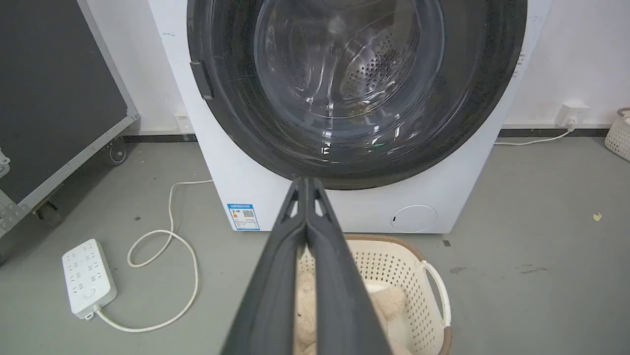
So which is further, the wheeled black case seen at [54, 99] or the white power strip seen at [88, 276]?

wheeled black case

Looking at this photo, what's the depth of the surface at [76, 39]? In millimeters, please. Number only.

791

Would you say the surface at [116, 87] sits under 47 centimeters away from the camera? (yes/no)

no

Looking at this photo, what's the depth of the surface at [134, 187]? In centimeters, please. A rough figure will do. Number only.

93

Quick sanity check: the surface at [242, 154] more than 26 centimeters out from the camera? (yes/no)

yes

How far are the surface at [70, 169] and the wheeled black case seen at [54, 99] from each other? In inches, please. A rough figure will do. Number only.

9

